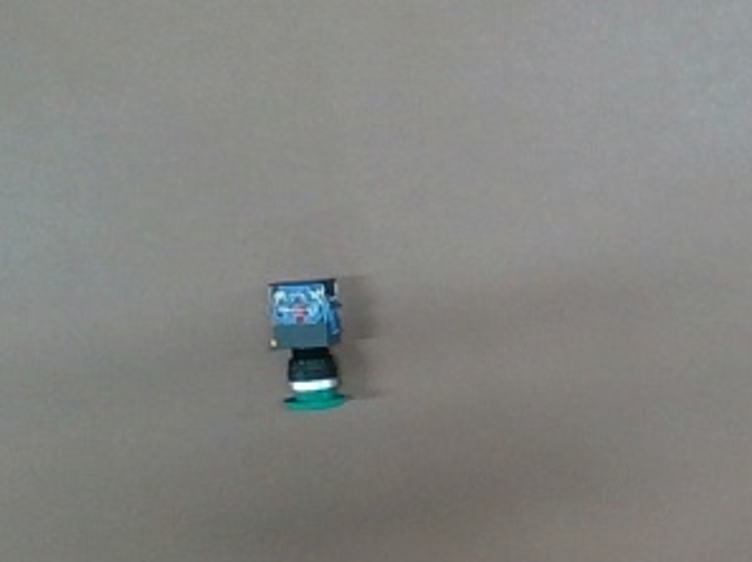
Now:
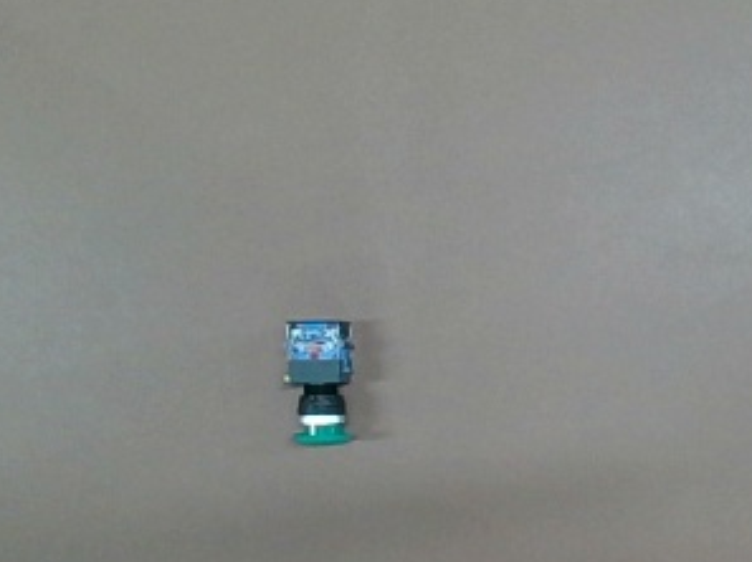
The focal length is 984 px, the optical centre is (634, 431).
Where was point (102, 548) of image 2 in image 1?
[102, 515]
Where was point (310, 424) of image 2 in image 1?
[300, 389]
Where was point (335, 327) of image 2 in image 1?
[319, 288]
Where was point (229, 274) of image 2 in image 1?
[204, 231]
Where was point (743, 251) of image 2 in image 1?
[747, 190]
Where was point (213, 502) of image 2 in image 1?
[210, 466]
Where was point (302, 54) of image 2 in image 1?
out of view
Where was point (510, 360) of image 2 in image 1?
[505, 313]
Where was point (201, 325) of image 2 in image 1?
[179, 286]
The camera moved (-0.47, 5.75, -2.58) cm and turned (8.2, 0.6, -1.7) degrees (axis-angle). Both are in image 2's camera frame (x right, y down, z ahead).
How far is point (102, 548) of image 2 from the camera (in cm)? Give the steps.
In image 1: (102, 515)
Lens distortion: small
With the camera's turn undone = (102, 515) rotated by (-8.2, -0.6, 1.7) degrees = (72, 644)
Disparity in y = 644 - 548 = 96 px
Pixels from centre = 644 - 431 = 213 px
Depth = (focal length * move down - pixels from centre * move ahead) / disparity = (984 * 5.75 - 213 * (-2.58)) / 96 = (5658 - (-549.54)) / 96 = 6207.54 / 96 = 64.7 cm
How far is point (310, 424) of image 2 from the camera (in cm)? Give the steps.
In image 1: (300, 389)
Lens distortion: small
With the camera's turn undone = (300, 389) rotated by (-8.2, -0.6, 1.7) degrees = (287, 520)
Disparity in y = 520 - 424 = 96 px
Pixels from centre = 520 - 431 = 89 px
Depth = (focal length * move down - pixels from centre * move ahead) / disparity = (984 * 5.75 - 89 * (-2.58)) / 96 = (5658 - (-229.62)) / 96 = 5887.62 / 96 = 61.3 cm
